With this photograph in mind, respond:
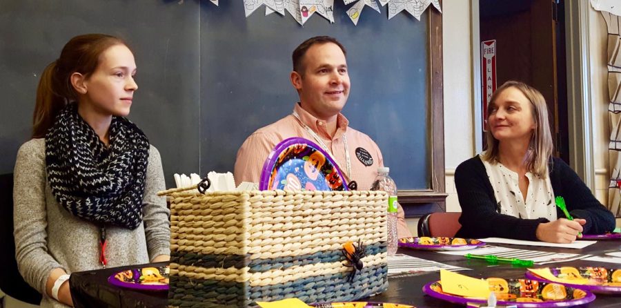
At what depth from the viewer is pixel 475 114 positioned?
356cm

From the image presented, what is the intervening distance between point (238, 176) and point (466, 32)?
6.79ft

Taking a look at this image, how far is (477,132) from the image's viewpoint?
3.57 meters

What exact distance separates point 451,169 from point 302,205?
2811mm

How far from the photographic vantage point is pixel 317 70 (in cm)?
230

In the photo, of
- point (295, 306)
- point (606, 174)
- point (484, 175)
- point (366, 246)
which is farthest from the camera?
point (606, 174)

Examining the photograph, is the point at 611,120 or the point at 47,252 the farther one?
the point at 611,120

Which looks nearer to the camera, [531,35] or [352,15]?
[352,15]

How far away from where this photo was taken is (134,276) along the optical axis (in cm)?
101

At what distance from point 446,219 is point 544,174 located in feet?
1.35

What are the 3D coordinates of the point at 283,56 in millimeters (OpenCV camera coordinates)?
(-129, -462, 2711)

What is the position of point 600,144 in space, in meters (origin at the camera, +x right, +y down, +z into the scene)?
(2.17, -0.07, 4.30)

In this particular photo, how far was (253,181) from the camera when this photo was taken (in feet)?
6.39

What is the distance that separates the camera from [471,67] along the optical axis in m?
3.55

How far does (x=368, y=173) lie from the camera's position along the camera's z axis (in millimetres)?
2316

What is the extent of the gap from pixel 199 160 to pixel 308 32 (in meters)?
0.86

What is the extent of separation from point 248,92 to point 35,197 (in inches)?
44.7

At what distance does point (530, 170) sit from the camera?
7.41 ft

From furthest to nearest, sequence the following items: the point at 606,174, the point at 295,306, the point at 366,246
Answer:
the point at 606,174 > the point at 366,246 > the point at 295,306

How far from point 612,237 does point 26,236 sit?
71.7 inches

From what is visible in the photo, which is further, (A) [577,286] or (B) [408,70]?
(B) [408,70]

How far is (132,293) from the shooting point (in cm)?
90

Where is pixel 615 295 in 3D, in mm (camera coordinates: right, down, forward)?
(459, 212, 862)
